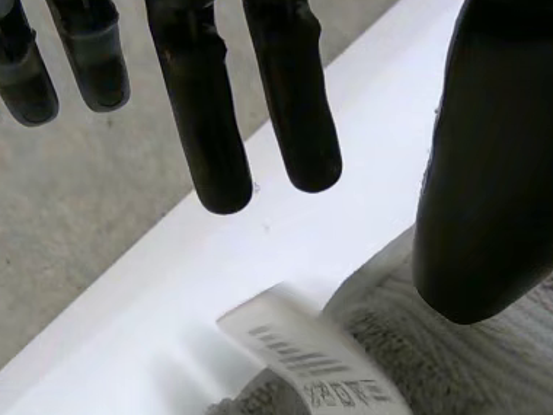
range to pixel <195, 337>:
321 mm
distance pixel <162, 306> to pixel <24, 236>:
209 mm
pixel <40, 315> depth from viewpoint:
531 mm
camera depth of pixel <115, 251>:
557 mm
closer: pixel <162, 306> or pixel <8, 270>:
Pixel <162, 306>
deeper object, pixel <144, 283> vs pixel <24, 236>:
Pixel <24, 236>
